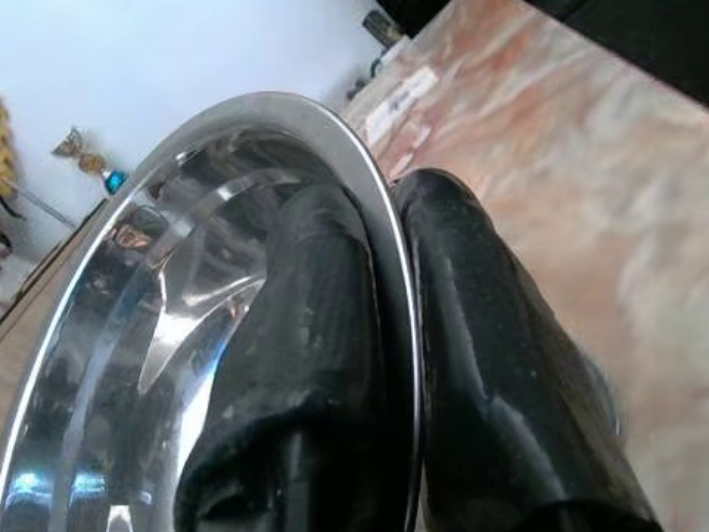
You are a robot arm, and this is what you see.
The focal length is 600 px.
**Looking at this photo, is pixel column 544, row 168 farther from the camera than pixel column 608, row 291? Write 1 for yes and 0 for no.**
1

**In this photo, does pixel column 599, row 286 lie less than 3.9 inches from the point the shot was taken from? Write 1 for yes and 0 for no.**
0

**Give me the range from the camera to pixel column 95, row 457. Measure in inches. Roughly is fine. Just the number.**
7

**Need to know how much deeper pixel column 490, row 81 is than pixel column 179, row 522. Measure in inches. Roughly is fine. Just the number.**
15

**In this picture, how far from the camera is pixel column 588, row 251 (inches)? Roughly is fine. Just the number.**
9

